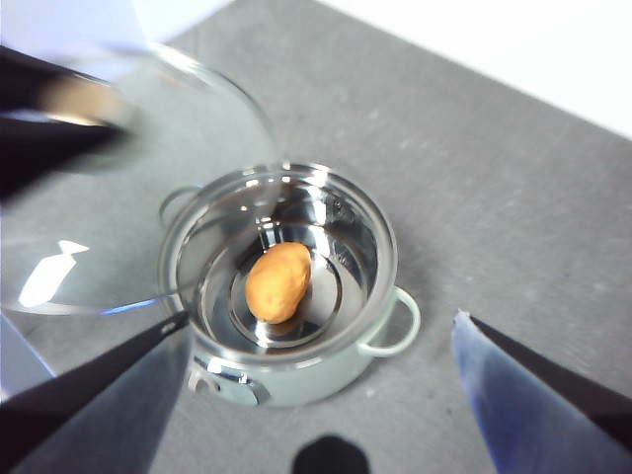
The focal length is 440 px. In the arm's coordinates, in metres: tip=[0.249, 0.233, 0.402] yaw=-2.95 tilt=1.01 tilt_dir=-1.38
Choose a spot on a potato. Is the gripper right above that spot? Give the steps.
Potato: at (277, 282)
Going straight down, the gripper lands: below the image
Offset right in the image ~ -0.041 m
Offset up in the image ~ 0.175 m
Image right, in the arm's axes = (cos(yaw), sin(yaw)) = (cos(-2.95), sin(-2.95)) = (-0.982, -0.190)
Image up, in the arm's axes = (-sin(yaw), cos(yaw)) = (0.190, -0.982)
Move = offset right * image right + offset up * image up = -0.041 * (-0.982, -0.190) + 0.175 * (0.190, -0.982) = (0.074, -0.164) m
New position = tip + move = (0.249, 0.233) + (0.074, -0.164) = (0.323, 0.069) m
Length of the move = sqrt(0.074**2 + (-0.164)**2) = 0.180 m
Lined up (within 0.02 m)? 0.180 >= 0.02, so no
